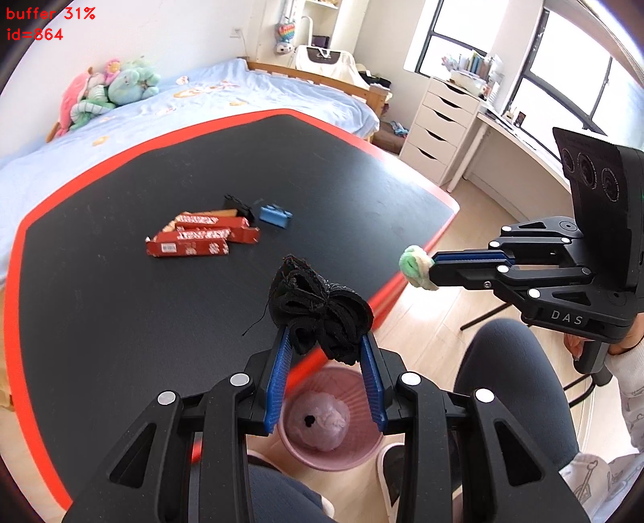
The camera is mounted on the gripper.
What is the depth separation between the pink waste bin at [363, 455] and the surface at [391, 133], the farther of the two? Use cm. 131.0 cm.
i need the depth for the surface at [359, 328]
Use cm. 10.8 cm.
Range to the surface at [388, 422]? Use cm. 6.3 cm.
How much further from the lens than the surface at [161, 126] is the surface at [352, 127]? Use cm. 26.4 cm.
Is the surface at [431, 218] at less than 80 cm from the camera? Yes.
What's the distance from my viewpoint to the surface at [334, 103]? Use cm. 81.2 cm.
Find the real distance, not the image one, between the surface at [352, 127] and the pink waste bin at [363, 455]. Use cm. 97.2 cm.
